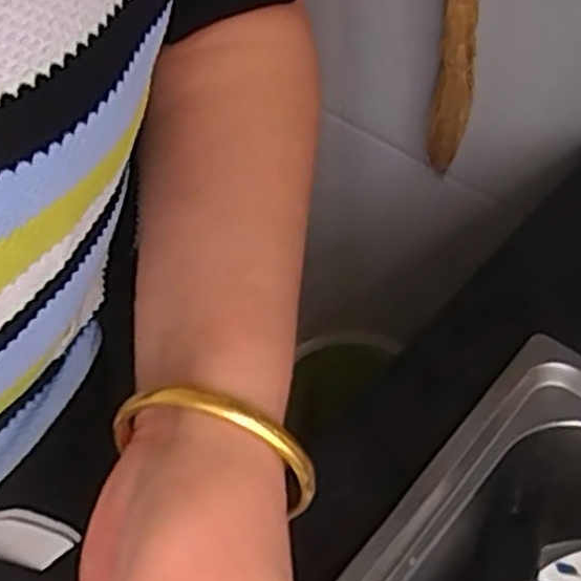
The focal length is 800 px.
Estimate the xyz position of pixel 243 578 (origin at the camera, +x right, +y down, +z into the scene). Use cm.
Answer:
(-1.1, 7.2, 21.1)

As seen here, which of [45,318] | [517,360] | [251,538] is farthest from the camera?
[517,360]

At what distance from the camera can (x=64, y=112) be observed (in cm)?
20.3

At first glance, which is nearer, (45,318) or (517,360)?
(45,318)

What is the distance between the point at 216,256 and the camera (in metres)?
0.272

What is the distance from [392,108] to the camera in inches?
36.33

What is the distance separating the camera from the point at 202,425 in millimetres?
237

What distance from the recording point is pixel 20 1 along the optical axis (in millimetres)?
184

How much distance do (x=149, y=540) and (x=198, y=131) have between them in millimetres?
153

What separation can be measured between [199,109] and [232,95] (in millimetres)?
14

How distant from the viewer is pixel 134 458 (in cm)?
24.9

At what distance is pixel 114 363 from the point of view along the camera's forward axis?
356 millimetres

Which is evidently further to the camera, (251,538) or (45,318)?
(45,318)

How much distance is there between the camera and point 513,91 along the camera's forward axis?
2.691ft

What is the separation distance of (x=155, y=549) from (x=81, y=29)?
0.131 m

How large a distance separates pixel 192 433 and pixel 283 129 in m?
0.133

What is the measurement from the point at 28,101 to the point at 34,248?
0.049 metres

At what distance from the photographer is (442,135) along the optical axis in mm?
848

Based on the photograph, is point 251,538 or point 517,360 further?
point 517,360

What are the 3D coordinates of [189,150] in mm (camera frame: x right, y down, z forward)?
(-38, -53, 301)

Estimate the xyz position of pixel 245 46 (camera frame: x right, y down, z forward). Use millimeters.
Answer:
(-18, -101, 324)

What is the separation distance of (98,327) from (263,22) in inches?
5.77

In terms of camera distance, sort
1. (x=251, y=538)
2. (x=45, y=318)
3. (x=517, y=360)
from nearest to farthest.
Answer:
(x=251, y=538) < (x=45, y=318) < (x=517, y=360)
